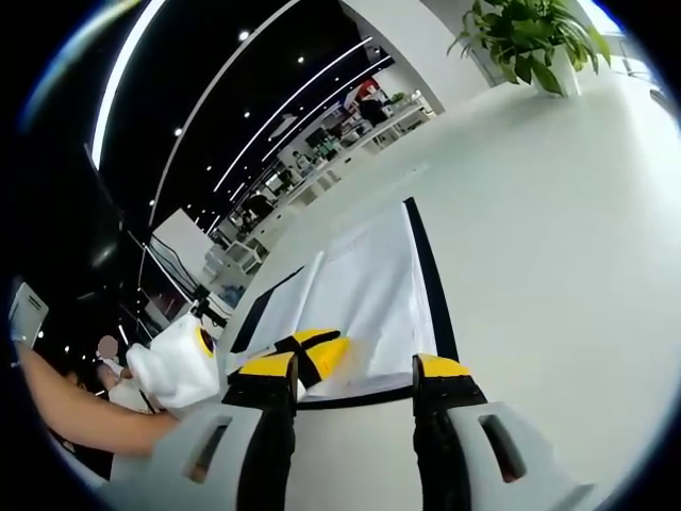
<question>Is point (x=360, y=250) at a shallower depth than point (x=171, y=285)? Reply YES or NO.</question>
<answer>YES</answer>
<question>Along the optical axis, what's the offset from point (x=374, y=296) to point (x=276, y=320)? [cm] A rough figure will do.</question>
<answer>15 centimetres</answer>
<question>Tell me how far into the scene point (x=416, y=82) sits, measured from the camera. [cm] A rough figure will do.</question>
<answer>206 centimetres</answer>
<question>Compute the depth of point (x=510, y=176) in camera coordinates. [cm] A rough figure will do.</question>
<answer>22 centimetres</answer>
